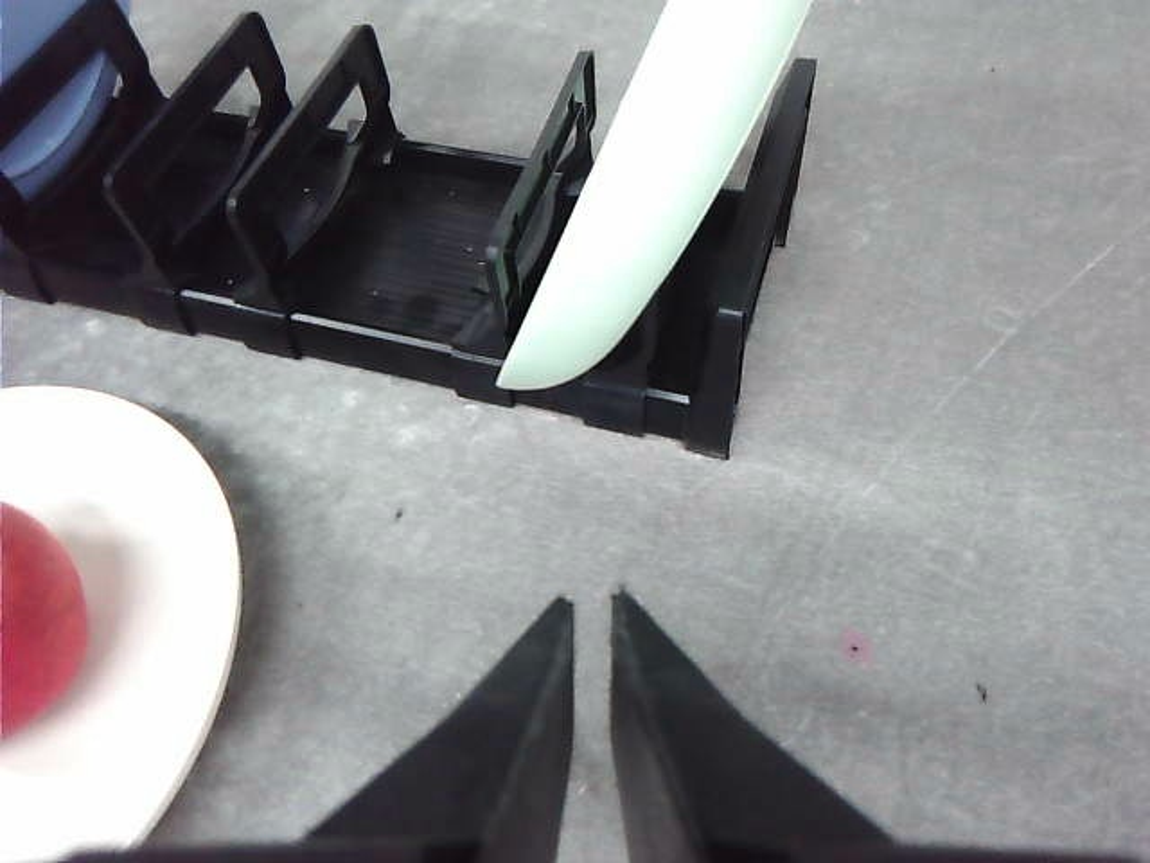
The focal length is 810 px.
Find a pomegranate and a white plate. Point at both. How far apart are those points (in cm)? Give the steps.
Pomegranate: at (36, 617), depth ≈ 23.4 cm
White plate: at (155, 574), depth ≈ 28.3 cm
Offset across the image ≈ 0.9 cm
Depth offset = 28.3 - 23.4 = 4.9 cm
Total distance = √(offset across the image² + depth offset²) = √(0.9² + 4.9²) = 5.0 cm
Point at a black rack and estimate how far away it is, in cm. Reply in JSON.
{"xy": [414, 254], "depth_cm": 34.8}
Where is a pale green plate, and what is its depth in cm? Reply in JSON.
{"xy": [654, 180], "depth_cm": 17.0}
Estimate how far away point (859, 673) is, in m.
0.25
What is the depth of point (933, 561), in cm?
26.5
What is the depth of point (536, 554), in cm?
27.7
